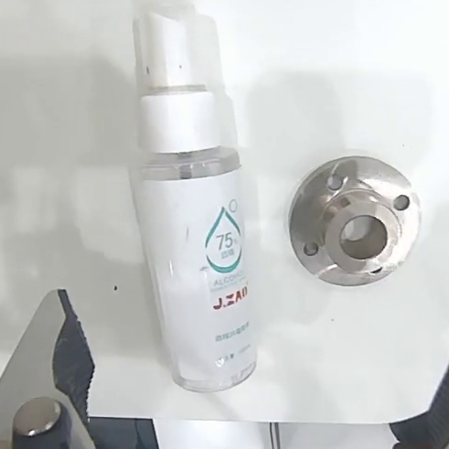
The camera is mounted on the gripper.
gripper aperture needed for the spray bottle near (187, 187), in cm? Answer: I'd say 3.7 cm.
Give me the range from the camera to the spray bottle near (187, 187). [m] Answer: About 0.149 m.
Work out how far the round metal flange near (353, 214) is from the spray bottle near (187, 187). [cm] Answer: Roughly 6.4 cm in a straight line.
